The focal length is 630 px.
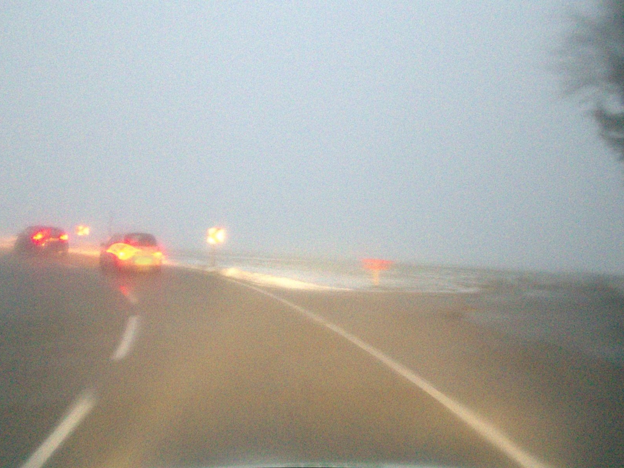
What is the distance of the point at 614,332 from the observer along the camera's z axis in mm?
10604

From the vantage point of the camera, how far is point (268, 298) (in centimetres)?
1494

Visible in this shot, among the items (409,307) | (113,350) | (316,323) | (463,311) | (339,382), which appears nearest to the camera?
(339,382)

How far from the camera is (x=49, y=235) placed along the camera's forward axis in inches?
1192

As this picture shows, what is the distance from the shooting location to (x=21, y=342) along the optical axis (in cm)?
921

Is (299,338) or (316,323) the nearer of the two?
(299,338)

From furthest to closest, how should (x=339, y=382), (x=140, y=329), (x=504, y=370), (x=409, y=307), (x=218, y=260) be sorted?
1. (x=218, y=260)
2. (x=409, y=307)
3. (x=140, y=329)
4. (x=504, y=370)
5. (x=339, y=382)

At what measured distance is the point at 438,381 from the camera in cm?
686

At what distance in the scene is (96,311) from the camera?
1279 cm

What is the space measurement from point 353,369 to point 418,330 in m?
3.07

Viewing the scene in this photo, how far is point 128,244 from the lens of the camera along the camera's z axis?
2116cm

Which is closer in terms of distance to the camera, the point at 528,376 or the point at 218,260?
the point at 528,376

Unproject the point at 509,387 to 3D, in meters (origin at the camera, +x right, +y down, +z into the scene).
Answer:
(2.08, 1.55, 6.71)

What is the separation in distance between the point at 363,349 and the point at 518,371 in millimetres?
2090

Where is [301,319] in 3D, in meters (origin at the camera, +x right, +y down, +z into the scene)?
(-0.19, 1.48, 11.41)

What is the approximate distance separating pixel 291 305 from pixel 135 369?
6651mm

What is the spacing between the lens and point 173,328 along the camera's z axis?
10.4 meters

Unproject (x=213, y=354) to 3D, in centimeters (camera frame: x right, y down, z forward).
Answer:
(-130, 152, 831)

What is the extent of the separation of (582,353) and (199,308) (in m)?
7.51

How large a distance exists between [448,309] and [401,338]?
3.82 meters

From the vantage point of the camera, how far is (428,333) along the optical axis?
10.0m

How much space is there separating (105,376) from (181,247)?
1790 centimetres

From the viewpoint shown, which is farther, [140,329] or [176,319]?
[176,319]
